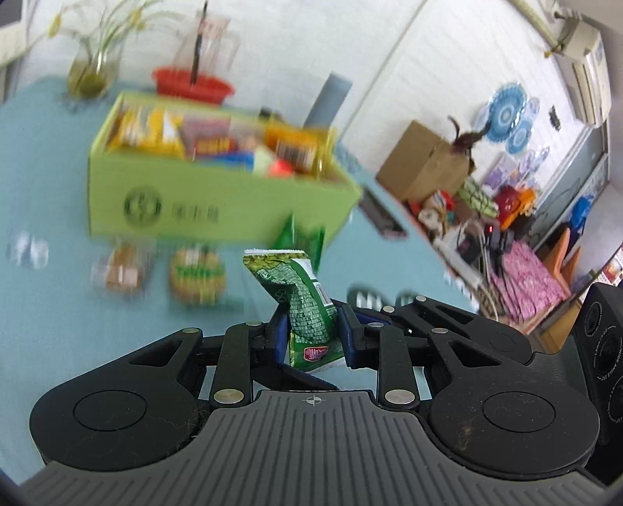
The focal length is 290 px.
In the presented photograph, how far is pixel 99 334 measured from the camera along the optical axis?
16.2 cm

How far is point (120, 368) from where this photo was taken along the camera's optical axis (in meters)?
0.062

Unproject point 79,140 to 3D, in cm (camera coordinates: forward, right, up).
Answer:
(29.0, -34.2, 14.8)

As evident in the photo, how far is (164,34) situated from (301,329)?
27.48 inches

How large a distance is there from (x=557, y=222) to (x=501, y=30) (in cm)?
239.0

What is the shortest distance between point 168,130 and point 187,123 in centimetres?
6.3

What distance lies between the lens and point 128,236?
22.9cm

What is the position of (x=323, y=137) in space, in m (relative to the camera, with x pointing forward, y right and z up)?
(0.330, 0.007, 0.126)

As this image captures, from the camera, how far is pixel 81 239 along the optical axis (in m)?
0.204

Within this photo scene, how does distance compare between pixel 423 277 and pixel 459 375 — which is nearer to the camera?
pixel 459 375

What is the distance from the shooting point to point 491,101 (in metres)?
0.924

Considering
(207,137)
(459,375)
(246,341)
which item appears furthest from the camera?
(207,137)

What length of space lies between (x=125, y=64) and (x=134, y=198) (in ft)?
1.784

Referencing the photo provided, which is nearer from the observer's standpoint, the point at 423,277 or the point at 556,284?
the point at 423,277

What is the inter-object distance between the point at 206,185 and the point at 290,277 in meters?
0.143

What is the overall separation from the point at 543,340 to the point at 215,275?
9.367 ft

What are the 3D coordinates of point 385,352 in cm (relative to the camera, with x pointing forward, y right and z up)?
(8.2, 2.0, -3.3)

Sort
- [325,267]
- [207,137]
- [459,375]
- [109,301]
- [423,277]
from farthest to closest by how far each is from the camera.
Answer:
[423,277] → [325,267] → [207,137] → [109,301] → [459,375]

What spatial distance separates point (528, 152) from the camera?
49.80 inches

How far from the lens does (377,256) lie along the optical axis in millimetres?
431

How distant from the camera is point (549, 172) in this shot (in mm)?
1530

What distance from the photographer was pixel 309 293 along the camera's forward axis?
5.39 inches

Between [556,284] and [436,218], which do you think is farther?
[556,284]
